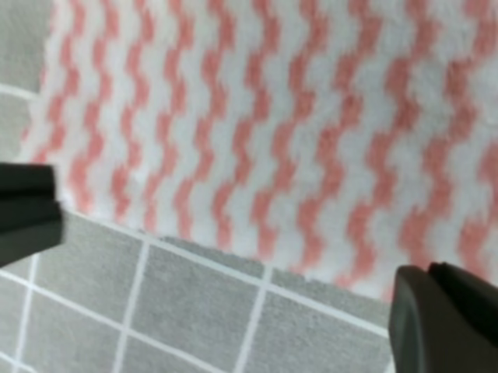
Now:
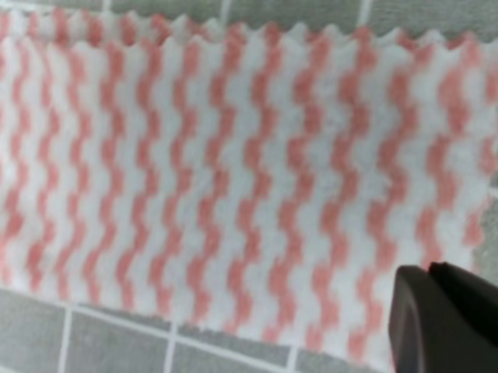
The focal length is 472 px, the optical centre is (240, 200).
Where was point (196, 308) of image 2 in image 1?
[305, 255]
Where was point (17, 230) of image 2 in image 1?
[99, 151]
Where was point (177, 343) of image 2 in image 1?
[268, 293]
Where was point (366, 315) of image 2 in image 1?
out of view
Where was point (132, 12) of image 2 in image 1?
out of view
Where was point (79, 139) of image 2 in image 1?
[177, 49]
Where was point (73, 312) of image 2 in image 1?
[151, 246]
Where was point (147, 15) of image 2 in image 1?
out of view
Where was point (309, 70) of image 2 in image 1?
out of view
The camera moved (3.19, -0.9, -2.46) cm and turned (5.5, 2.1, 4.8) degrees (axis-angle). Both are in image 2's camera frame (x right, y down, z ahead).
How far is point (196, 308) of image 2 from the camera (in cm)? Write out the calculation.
Same point in image 1: (305, 255)
Lens distortion: small
With the camera's turn undone = (305, 255) rotated by (-5.5, -2.1, -4.8) degrees = (295, 296)
Disparity in x = 295 - 196 = 99 px
Pixels from centre = 295 - 240 = 55 px
Depth = (focal length * move right - pixels from centre * move ahead) / disparity = (472 * 3.19 - 55 * (-2.46)) / 99 = (1505.68 - (-135.3)) / 99 = 1640.98 / 99 = 16.6 cm
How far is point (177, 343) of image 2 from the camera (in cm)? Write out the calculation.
Same point in image 1: (268, 293)
Lens distortion: small
With the camera's turn undone = (268, 293) rotated by (-5.5, -2.1, -4.8) degrees = (261, 339)
Disparity in x = 261 - 177 = 84 px
Pixels from centre = 261 - 240 = 21 px
Depth = (focal length * move right - pixels from centre * move ahead) / disparity = (472 * 3.19 - 21 * (-2.46)) / 84 = (1505.68 - (-51.66)) / 84 = 1557.34 / 84 = 18.5 cm
